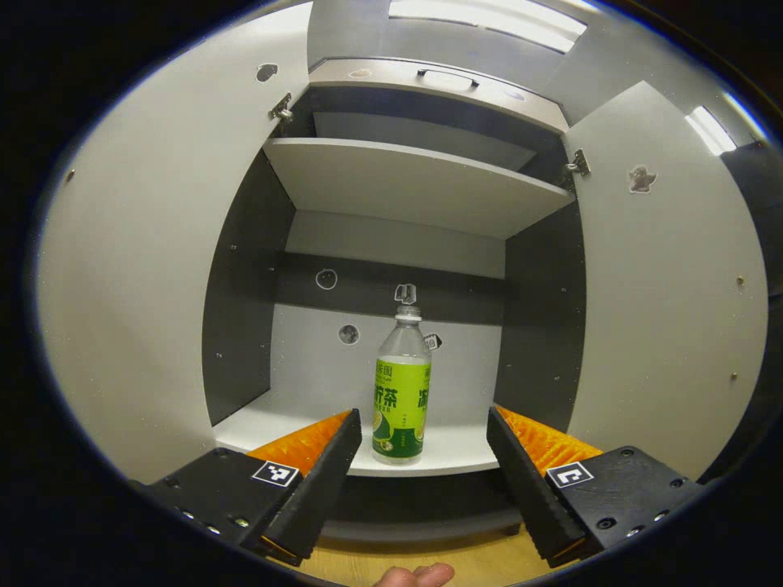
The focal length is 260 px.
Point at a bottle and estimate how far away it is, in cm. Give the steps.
Location: (401, 383)
Edge pixels: (375, 383), (429, 386)
Size in pixels = sqrt((429 - 375)**2 + (386 - 383)**2) = 54 px
Real size ~ 5.5 cm
Depth = focal length * real size / size in pixels = 260 * 5.5 / 54 = 26.5 cm
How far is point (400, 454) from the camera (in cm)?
24.1
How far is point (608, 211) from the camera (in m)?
0.26
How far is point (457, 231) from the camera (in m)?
0.54
